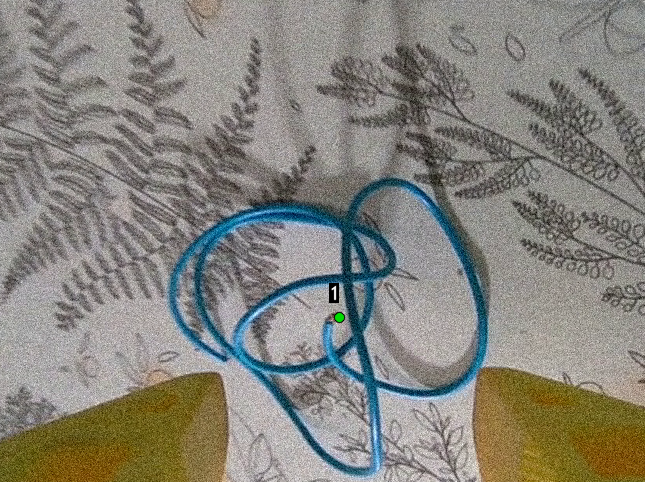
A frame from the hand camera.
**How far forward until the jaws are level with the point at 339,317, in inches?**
1.7

